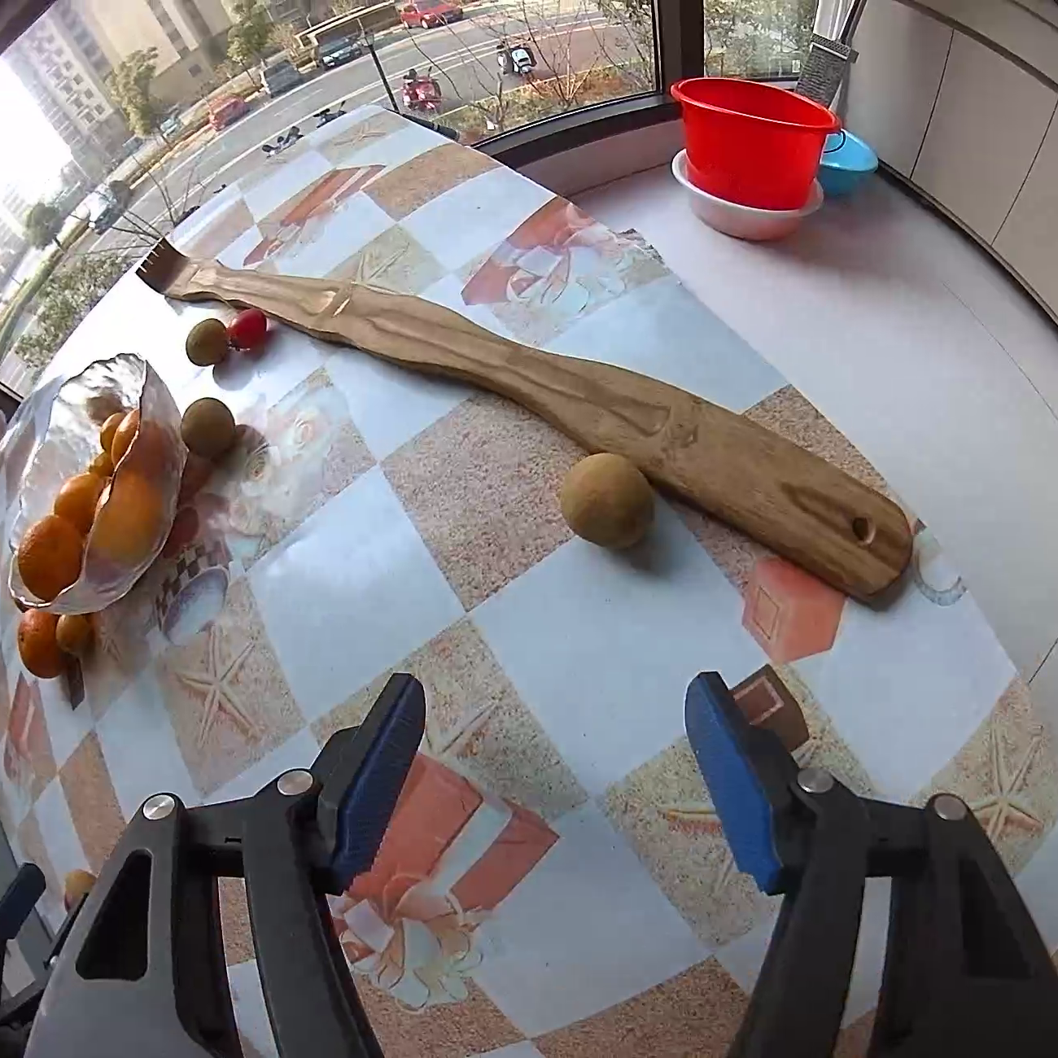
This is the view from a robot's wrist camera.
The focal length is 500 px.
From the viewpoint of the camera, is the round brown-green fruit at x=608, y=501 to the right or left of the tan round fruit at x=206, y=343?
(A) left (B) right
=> (B)
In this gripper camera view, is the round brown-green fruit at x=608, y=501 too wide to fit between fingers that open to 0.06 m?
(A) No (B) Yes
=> (A)
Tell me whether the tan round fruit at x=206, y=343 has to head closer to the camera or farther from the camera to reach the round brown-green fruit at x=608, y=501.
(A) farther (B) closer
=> (B)
